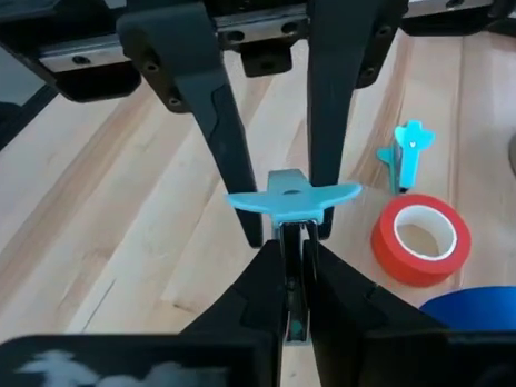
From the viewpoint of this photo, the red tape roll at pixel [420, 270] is 232 millimetres away.
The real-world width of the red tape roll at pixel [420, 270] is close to 59 millimetres.
